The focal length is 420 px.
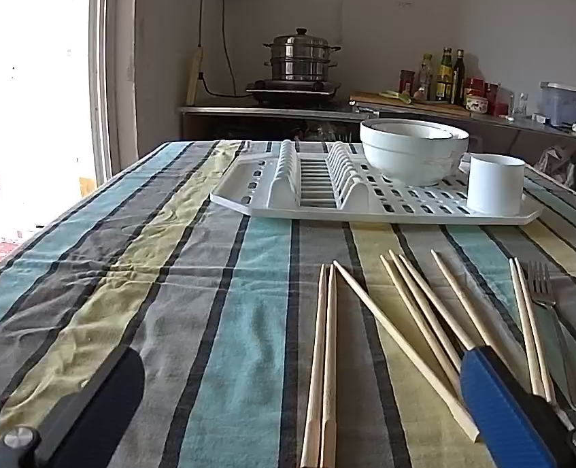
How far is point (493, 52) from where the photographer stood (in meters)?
1.583

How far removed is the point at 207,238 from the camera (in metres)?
0.386

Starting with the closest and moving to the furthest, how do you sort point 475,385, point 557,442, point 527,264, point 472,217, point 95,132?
point 557,442 → point 475,385 → point 527,264 → point 472,217 → point 95,132

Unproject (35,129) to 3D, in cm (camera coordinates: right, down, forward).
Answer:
(-165.7, -68.0, 232.5)

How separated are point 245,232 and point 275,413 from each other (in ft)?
0.754

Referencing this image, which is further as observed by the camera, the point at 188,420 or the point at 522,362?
the point at 522,362

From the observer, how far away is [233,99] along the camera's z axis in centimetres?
166.8

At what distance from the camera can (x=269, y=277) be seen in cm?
32.0

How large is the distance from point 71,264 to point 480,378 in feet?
1.070

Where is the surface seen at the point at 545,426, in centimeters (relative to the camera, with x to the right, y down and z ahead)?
(5.2, 3.9, 6.7)

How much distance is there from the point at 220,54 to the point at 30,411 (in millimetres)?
1820

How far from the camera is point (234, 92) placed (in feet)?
6.364

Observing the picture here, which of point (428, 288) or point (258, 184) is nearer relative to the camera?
point (428, 288)

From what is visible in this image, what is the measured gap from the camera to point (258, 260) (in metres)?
0.345

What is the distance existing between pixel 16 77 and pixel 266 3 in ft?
5.887

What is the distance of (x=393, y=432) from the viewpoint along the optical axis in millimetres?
178

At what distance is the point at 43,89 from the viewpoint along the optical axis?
222.3 cm
